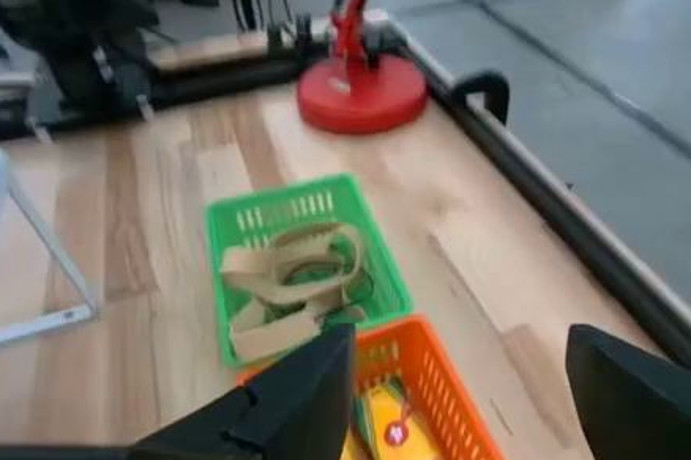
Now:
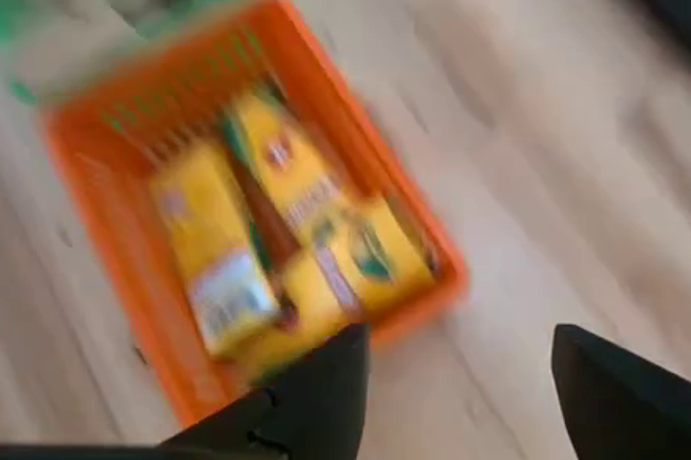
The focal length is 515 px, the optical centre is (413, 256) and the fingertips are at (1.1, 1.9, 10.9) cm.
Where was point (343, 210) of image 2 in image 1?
out of view
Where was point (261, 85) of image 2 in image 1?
[391, 381]
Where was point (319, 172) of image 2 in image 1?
[428, 458]
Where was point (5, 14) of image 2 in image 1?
[233, 301]
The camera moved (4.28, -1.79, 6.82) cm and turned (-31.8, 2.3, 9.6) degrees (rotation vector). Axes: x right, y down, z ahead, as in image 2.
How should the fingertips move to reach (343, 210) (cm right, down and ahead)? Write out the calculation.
Match in image 1: out of view, so can't triangulate
Estimated depth ≈ 22.1 cm
Right of the camera = (x - centre x) · depth / focal length = (343 - 413) · 22.1 / 515 = -3.0 cm
Down from the camera = (y - centre y) · depth / focal length = (210 - 256) · 22.1 / 515 = -2.0 cm
Offset = (right, down, depth) - fingertips = (-3.0, -2.0, 22.1) - (1.1, 1.9, 10.9) = (-4.1, -3.9, 11.2) cm
Between the fingers? no
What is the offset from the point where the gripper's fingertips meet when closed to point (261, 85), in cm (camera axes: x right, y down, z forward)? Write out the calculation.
Match in image 1: (391, 381)
Lens distortion: small
Corrected for the turn = (391, 381) rotated by (31.8, -2.3, -9.6) degrees = (366, 92)
Disparity in x = 366 - 261 = 105 px
Pixels from centre = 366 - 413 = -47 px
Depth = (focal length · move right - pixels from centre · move ahead) / disparity = (515 · 4.28 - (-47) · 6.82) / 105 = (2204.2 - (-320.54)) / 105 = 2524.74 / 105 = 24.0 cm
Right of the camera = (x - centre x) · depth / focal length = (261 - 413) · 24.0 / 515 = -7.1 cm
Down from the camera = (y - centre y) · depth / focal length = (85 - 256) · 24.0 / 515 = -8.0 cm
Offset = (right, down, depth) - fingertips = (-7.1, -8.0, 24.0) - (1.1, 1.9, 10.9) = (-8.2, -9.9, 13.1) cm
Between the fingers? no
